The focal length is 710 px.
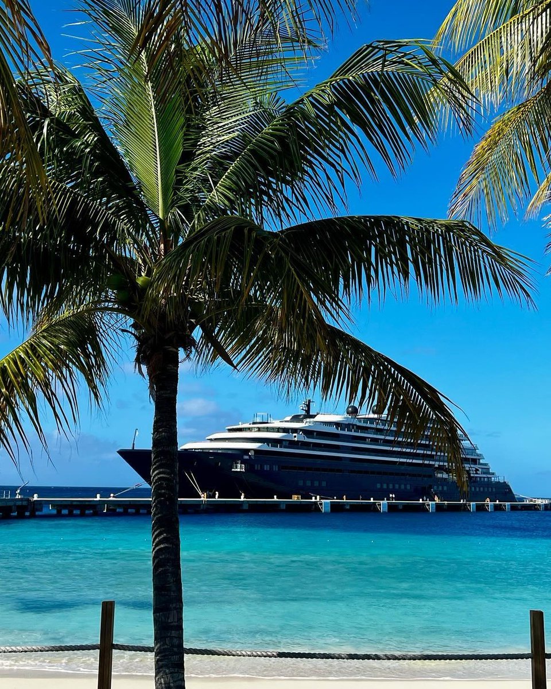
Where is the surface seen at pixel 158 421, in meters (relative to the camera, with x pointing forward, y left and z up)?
(5.46, 0.90, -0.60)

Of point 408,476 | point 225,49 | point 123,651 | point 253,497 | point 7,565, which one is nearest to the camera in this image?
point 225,49

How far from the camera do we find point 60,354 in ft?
16.7

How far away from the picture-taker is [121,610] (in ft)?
65.9

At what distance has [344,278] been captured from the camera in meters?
5.41

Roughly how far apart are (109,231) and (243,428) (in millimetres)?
62918

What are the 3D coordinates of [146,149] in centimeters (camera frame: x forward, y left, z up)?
(543, 99, 150)

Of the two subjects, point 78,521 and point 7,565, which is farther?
point 78,521

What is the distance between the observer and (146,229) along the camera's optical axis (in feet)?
18.1

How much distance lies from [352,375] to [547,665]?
33.5ft

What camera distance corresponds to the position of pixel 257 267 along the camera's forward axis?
3.87 meters

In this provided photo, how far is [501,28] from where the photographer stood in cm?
634

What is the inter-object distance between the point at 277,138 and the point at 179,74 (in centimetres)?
116

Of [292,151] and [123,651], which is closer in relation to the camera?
[292,151]

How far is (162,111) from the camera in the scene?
5.26m

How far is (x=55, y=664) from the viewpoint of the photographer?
12.6 metres

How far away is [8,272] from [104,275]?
2.29 ft

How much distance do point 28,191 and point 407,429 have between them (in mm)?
3709

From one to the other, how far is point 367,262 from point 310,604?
18.1m

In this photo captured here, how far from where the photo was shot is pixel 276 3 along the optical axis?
10.2 ft

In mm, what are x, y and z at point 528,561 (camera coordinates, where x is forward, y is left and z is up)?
(38594, -13832, -11827)

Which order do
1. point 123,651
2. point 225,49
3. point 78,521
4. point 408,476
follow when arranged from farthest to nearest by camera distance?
1. point 408,476
2. point 78,521
3. point 123,651
4. point 225,49

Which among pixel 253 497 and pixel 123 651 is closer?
pixel 123 651
